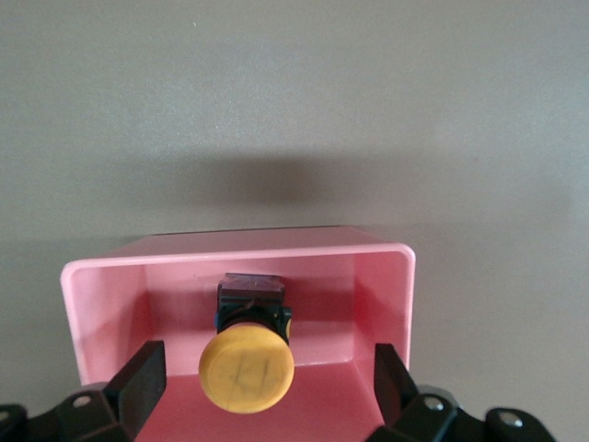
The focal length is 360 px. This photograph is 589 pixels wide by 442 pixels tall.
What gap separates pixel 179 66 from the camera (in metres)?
0.193

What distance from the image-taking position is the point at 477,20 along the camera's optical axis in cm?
20.6

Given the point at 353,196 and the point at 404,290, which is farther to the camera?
the point at 353,196

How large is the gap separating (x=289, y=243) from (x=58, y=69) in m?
0.155

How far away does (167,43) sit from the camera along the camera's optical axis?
0.190 meters

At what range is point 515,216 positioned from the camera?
23.3 centimetres

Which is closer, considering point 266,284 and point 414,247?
point 266,284

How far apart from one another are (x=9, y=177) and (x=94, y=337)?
0.366ft

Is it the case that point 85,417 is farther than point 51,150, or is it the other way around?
point 51,150

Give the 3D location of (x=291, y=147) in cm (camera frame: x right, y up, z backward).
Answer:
(-0.3, 4.4, -20.8)

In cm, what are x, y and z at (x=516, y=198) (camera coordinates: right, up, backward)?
(14.3, 1.6, -23.0)

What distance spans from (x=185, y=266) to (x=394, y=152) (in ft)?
0.469

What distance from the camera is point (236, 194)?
21.0 cm

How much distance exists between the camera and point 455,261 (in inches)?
9.22

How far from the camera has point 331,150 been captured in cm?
21.1

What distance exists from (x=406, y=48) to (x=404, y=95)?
0.026 m

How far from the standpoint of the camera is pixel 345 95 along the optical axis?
20.6 cm

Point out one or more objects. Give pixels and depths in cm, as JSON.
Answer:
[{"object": "yellow button", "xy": [247, 369], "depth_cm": 14.1}, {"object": "pink bin", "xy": [386, 295], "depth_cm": 17.8}]
